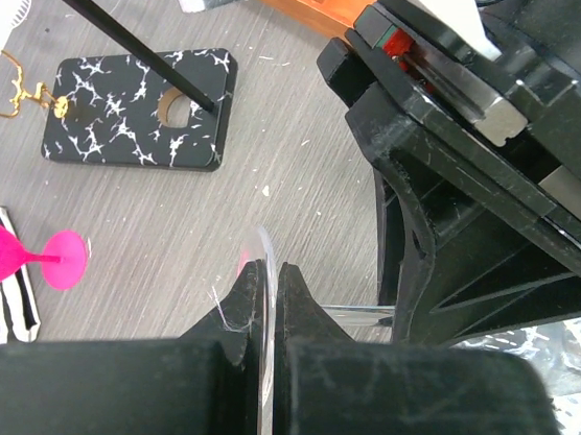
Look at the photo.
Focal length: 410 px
What's the camera's distance to the spot at (120, 337)? Use millimetres. 459 millimeters
The spot at (145, 349) — depth? Use millimetres. 33 millimeters
depth from camera for the spot at (245, 98)
Use millimetres. 458 millimeters
Which is further off, the spot at (524, 310) or the spot at (212, 289)? the spot at (212, 289)
Quick one: depth of the spot at (351, 270)? Use millimetres. 391 millimeters
For this image, determine the depth of the spot at (154, 297). Use millimetres. 454 millimeters
Between the spot at (154, 297) and the spot at (351, 270), how far is it? Use millimetres. 225 millimeters
